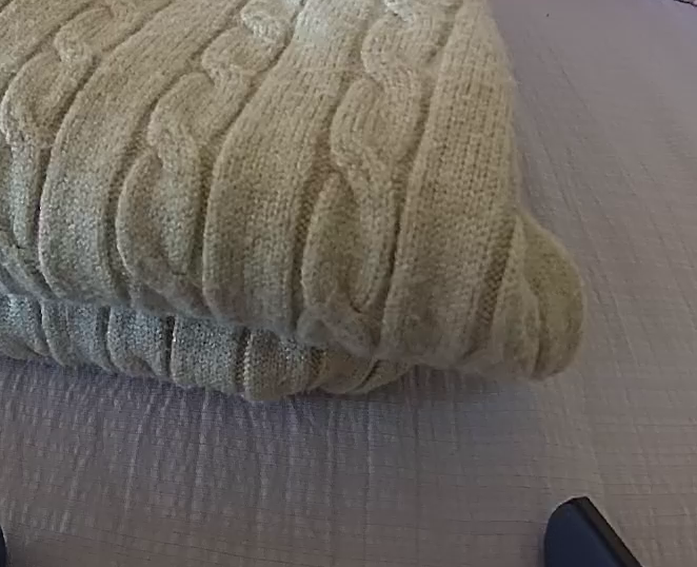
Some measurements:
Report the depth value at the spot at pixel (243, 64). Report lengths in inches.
Roughly 3.5 inches.
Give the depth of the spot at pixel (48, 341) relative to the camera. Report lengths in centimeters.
That's 11.1 centimeters.
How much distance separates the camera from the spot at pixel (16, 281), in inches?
About 3.6 inches.
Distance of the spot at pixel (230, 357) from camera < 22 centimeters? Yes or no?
yes
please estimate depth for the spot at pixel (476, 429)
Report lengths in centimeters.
Depth: 12.1 centimeters.
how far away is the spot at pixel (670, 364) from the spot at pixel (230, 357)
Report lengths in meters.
Straight line: 0.098 meters.
